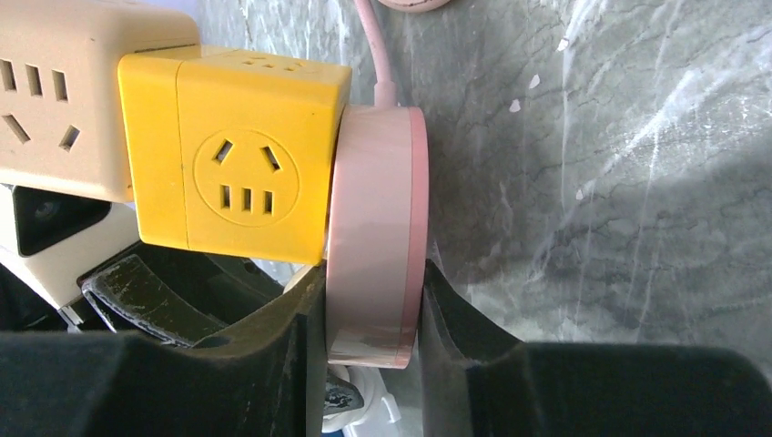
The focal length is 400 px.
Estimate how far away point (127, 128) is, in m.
0.107
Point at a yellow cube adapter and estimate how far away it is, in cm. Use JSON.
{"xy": [246, 173], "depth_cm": 11.1}
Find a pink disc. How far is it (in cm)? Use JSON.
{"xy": [373, 200], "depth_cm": 11.0}
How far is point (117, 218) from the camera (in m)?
0.183
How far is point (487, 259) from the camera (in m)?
0.162
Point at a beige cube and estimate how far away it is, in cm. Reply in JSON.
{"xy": [64, 91], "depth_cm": 10.3}
